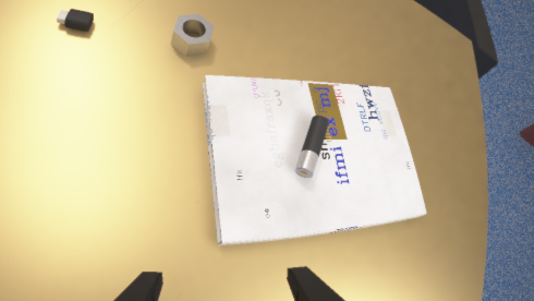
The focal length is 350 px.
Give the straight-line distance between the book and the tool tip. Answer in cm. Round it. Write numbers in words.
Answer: sixteen centimetres
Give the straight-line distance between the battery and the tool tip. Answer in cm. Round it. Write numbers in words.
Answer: sixteen centimetres
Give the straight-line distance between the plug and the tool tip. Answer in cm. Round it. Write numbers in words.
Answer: twenty-four centimetres
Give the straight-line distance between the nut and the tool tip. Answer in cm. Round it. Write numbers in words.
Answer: twenty-four centimetres
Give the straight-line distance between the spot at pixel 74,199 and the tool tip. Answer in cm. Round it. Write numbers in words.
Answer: fifteen centimetres
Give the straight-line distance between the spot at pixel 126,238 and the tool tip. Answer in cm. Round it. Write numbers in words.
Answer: twelve centimetres
